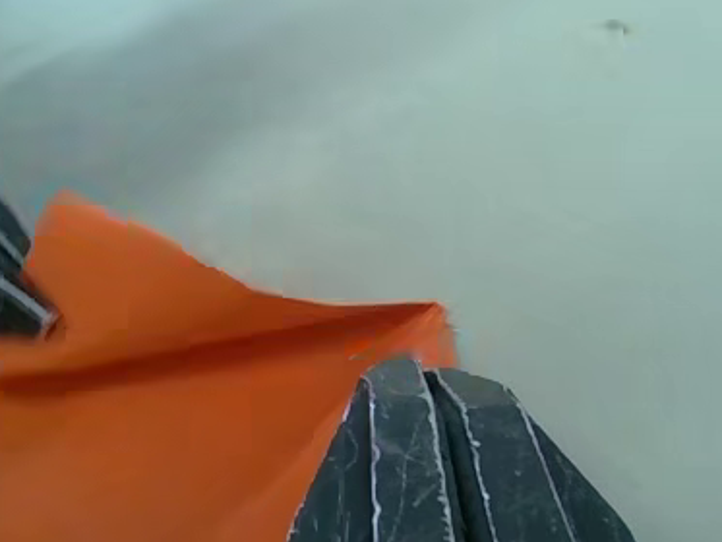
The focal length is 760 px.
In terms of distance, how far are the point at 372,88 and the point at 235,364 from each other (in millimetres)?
89

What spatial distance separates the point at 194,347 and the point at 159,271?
0.014 meters

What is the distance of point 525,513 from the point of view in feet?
0.209

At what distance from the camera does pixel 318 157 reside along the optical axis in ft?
0.566

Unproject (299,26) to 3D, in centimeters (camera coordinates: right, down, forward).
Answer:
(-1.7, -6.7, 20.9)

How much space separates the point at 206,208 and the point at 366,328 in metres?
0.054

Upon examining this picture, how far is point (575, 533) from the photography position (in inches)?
2.50

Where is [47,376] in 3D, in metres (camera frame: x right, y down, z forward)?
(-0.054, 0.018, 0.132)

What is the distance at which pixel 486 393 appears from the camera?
0.081 metres

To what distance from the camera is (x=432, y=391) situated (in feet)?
0.272

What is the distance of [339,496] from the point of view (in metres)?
0.069

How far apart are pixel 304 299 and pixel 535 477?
0.079 metres

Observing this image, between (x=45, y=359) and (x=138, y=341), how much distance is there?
1.7cm

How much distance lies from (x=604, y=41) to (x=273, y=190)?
0.305 ft

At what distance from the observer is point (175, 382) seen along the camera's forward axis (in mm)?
128

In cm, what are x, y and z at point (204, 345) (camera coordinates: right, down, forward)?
(-2.6, 1.3, 12.9)

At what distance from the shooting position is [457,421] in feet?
0.247

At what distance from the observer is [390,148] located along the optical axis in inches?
6.78
